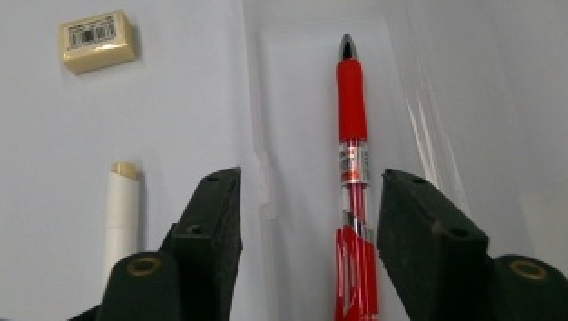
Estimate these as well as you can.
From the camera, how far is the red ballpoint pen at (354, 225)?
Depth: 0.153 m.
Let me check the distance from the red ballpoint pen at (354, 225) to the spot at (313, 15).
Looks like 0.109 m.
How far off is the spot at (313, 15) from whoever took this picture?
Around 0.200 m.
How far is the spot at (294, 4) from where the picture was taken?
Estimated at 0.203 m.
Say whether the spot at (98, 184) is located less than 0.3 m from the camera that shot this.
yes
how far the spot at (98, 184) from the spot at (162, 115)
0.042 m
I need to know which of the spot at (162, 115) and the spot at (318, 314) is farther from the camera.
The spot at (162, 115) is further.
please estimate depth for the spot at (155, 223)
The spot at (155, 223) sits about 0.166 m away.
